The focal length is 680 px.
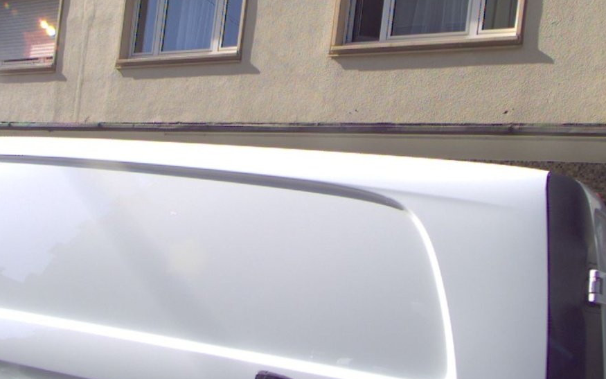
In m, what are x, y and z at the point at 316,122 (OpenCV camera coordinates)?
(0.16, -0.80, 8.84)

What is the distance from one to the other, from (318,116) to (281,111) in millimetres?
562

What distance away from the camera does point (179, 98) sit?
9.97 metres

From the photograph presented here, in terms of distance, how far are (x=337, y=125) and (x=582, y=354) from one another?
730 cm

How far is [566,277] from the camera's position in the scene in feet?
5.05

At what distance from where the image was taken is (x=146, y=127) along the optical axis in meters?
8.61

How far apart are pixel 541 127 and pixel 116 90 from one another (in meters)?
6.59

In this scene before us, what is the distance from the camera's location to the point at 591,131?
20.3 ft

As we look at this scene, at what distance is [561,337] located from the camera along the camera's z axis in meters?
1.50

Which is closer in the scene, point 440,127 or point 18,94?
point 440,127

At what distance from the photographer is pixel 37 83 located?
37.8ft

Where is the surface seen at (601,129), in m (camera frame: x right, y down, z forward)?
(2.57, -0.48, 6.16)

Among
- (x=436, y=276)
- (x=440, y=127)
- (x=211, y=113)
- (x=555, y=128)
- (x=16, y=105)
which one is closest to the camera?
(x=436, y=276)

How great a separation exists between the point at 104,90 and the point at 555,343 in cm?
1008

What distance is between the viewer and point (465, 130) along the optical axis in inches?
264

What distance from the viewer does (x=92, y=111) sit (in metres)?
10.8

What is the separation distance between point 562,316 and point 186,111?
878 centimetres

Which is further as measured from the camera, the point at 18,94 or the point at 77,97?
the point at 18,94

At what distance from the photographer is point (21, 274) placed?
7.44 feet

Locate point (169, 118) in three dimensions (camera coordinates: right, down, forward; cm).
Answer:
(-196, -98, 1000)

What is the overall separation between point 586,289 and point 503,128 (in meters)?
5.21

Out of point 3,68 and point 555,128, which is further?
point 3,68

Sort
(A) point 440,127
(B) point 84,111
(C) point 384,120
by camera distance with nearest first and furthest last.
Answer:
(A) point 440,127, (C) point 384,120, (B) point 84,111
